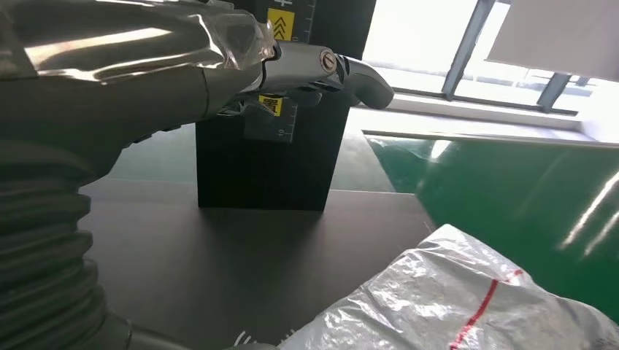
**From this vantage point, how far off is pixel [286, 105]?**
Estimated at 0.315 meters.

